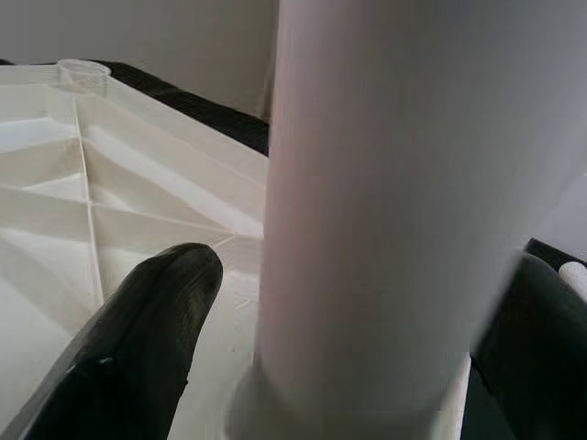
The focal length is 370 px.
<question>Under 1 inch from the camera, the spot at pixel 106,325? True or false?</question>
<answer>False</answer>
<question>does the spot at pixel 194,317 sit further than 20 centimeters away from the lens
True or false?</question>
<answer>False</answer>
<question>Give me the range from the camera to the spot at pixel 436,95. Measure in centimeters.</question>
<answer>4.0 centimeters</answer>
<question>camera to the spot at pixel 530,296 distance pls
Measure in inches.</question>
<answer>2.7 inches</answer>
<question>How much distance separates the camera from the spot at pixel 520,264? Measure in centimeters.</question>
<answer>7.2 centimeters</answer>
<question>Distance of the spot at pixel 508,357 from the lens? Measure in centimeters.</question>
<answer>7.1 centimeters</answer>
